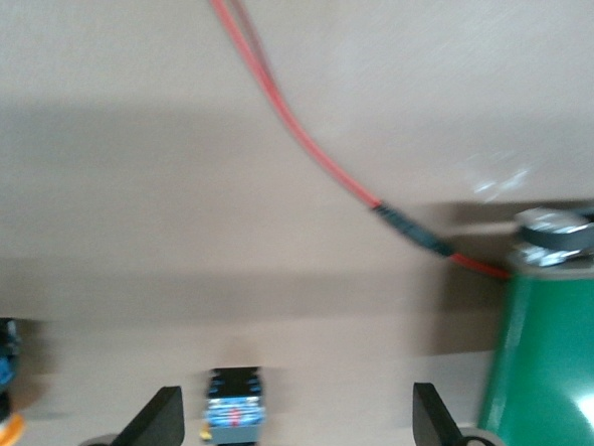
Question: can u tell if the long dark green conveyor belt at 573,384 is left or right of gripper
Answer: The long dark green conveyor belt at 573,384 is positioned to the gripper's right.

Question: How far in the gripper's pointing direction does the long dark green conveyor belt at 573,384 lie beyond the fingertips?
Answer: Moving straight along its axis, the tool tip reaches the level of the long dark green conveyor belt at 573,384 after 5.7 centimetres.

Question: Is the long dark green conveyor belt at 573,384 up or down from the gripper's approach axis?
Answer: In the gripper frame, pointing straight at the long dark green conveyor belt at 573,384 requires the gripper to move down.

